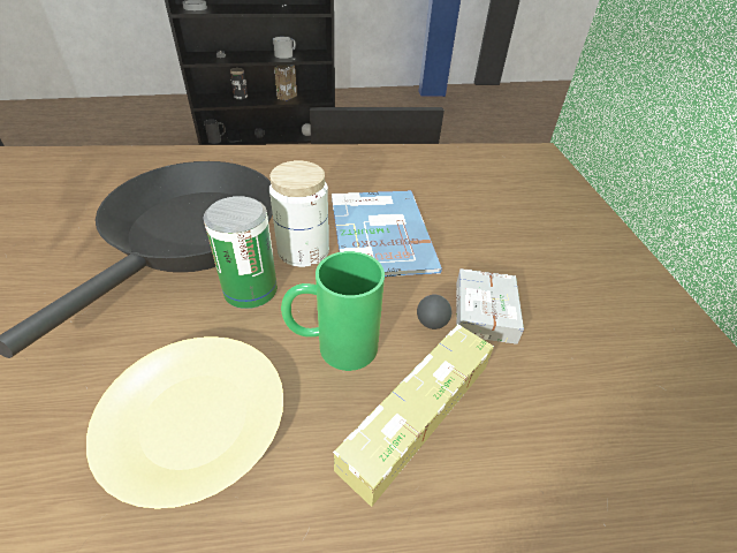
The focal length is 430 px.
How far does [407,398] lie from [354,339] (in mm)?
77

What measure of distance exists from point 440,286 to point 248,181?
1.142 ft

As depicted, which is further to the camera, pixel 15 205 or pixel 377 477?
pixel 15 205

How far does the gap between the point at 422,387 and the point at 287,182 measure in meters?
0.276

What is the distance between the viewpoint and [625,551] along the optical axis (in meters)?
0.349

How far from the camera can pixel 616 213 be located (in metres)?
0.712

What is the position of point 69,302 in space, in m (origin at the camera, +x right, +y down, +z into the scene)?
(-0.304, 0.026, 0.439)

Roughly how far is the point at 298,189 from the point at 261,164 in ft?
1.057

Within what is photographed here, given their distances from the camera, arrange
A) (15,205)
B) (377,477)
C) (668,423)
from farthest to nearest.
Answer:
1. (15,205)
2. (668,423)
3. (377,477)

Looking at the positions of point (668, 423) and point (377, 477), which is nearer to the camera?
point (377, 477)

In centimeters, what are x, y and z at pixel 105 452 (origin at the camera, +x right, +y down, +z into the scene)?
(-22.7, 15.2, 37.3)

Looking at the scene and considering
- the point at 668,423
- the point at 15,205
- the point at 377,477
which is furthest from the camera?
the point at 15,205

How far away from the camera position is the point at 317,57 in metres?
2.237

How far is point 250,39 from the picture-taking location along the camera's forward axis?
2.230 metres

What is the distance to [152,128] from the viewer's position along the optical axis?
8.274ft

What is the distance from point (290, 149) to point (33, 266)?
1.492 ft

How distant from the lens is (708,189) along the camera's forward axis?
1.775 feet

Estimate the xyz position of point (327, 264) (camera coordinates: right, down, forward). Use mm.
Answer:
(-41, -12, 430)

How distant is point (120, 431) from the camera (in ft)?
1.290

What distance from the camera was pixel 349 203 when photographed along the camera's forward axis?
2.245 feet

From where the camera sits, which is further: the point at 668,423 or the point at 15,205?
the point at 15,205

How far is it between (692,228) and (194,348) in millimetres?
635

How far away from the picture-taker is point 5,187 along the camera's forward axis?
69.3 cm
